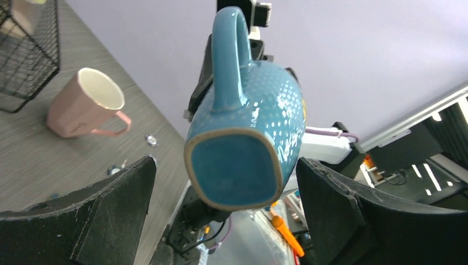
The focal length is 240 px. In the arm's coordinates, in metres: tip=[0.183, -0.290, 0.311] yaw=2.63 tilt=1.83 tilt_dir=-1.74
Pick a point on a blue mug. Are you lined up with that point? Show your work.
Blue mug: pixel (244, 142)
Where the gripper would land, going straight down: (228, 162)
Gap right in the picture ≈ -0.019 m (as if seen from straight overhead; perspective puts the point's pixel right of the landing spot)
Gap up in the picture ≈ -0.030 m (as if seen from straight overhead; perspective puts the point's pixel above the landing spot)
Picture right, in the arm's axes = (cos(yaw), sin(yaw)) = (cos(2.63), sin(2.63)) = (-0.872, 0.490)
Picture up, in the arm's axes = (-sin(yaw), cos(yaw)) = (-0.490, -0.872)
Move = gap right · picture right + gap up · picture up = -0.019 · (-0.872, 0.490) + (-0.030) · (-0.490, -0.872) = (0.031, 0.017) m
Target = tip + move = (0.183, -0.290) + (0.031, 0.017) = (0.214, -0.273) m
Length of the move = √(0.031² + 0.017²) = 0.035 m
Lined up (within 0.02 m)? 0.035 ≥ 0.02, so no
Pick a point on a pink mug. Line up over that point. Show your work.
Pink mug: pixel (88, 102)
Where the gripper would land, going straight down: (228, 162)
Gap right in the picture ≈ -0.113 m
Gap up in the picture ≈ 0.221 m
Picture right, in the arm's axes = (cos(yaw), sin(yaw)) = (cos(2.63), sin(2.63)) = (-0.872, 0.490)
Picture up, in the arm's axes = (-sin(yaw), cos(yaw)) = (-0.490, -0.872)
Move = gap right · picture right + gap up · picture up = -0.113 · (-0.872, 0.490) + 0.221 · (-0.490, -0.872) = (-0.010, -0.248) m
Target = tip + move = (0.183, -0.290) + (-0.010, -0.248) = (0.173, -0.538) m
Length of the move = √((-0.010)² + (-0.248)²) = 0.248 m
Lined up already (within 0.02 m)? 0.248 ≥ 0.02, so no
